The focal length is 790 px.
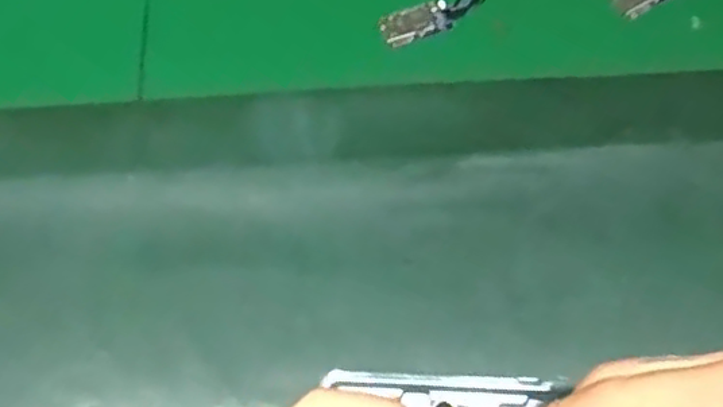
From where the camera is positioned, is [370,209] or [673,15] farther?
[673,15]

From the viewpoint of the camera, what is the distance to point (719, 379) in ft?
0.784

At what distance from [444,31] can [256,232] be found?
5.99 inches

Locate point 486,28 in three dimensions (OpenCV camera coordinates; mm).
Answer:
(68, -95, 431)

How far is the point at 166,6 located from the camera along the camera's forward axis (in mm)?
445

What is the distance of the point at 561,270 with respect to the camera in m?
0.372

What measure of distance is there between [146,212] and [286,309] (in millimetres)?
87

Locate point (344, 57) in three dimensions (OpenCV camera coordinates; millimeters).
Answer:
(-9, -80, 431)

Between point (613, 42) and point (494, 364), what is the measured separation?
0.187 m

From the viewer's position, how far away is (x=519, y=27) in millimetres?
430

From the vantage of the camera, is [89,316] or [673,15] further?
[673,15]

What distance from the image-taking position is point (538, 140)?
1.314 feet

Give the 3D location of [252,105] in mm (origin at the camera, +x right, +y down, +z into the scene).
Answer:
(-56, -51, 410)

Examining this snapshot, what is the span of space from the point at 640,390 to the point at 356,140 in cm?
19.8

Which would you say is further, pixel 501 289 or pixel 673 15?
pixel 673 15

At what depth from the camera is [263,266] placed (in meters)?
0.380

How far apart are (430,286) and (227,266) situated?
0.098 m

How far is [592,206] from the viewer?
0.382 metres

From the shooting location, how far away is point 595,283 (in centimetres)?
37.0

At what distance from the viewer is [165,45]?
1.436 ft

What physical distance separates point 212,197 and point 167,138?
0.136 ft
